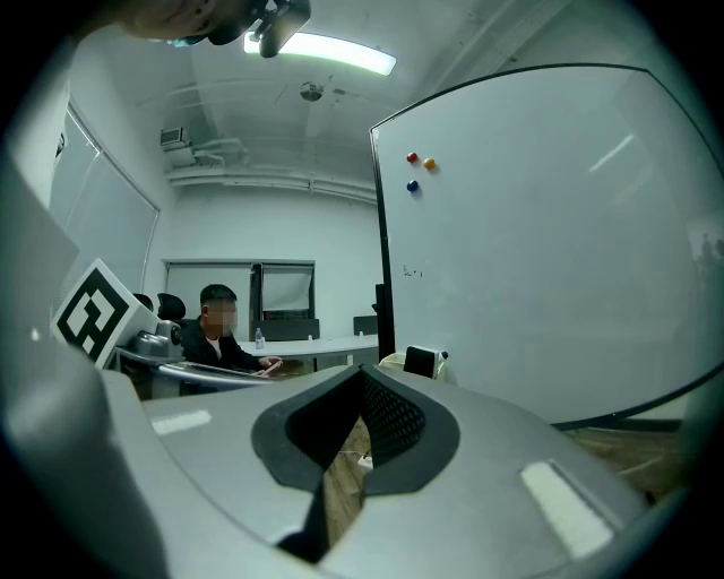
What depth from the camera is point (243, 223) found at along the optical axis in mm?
1965

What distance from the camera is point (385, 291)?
1.342ft

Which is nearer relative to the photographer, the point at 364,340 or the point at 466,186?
the point at 466,186

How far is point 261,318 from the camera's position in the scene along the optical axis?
6.894 feet

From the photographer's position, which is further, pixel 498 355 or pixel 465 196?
pixel 465 196

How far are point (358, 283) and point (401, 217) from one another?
6.735ft

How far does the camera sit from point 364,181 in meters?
2.33

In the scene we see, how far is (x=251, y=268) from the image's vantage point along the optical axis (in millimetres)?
2053

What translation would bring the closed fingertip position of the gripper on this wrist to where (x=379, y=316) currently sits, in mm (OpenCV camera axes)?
(49, 14, 297)

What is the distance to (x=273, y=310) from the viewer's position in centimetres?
219.6

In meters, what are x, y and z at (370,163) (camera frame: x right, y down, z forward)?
(0.137, -2.038, 2.428)

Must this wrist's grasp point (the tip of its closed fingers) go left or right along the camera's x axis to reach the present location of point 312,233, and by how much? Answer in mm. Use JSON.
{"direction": "left", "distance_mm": 686}

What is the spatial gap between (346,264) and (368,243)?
0.49 meters

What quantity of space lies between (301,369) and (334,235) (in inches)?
81.92

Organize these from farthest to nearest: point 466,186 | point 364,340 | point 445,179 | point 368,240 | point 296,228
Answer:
point 368,240 > point 296,228 > point 364,340 > point 445,179 > point 466,186

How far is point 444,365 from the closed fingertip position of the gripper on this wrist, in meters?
0.27

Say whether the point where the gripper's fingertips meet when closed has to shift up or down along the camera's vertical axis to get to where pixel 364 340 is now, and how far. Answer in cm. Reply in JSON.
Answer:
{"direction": "down", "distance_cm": 55.4}

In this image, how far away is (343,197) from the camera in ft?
8.22

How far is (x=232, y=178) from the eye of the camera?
172.8cm

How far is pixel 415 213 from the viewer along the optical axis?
1.223ft

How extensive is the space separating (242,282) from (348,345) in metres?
1.61

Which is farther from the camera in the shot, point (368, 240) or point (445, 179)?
point (368, 240)

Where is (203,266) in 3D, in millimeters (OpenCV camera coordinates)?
(-2116, -291, 1783)

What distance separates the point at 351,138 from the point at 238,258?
91.04 inches

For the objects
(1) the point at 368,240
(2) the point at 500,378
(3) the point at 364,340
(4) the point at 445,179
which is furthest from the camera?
(1) the point at 368,240

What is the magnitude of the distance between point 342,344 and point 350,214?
1903 mm

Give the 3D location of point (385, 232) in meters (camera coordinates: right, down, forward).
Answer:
(0.059, -0.143, 0.423)
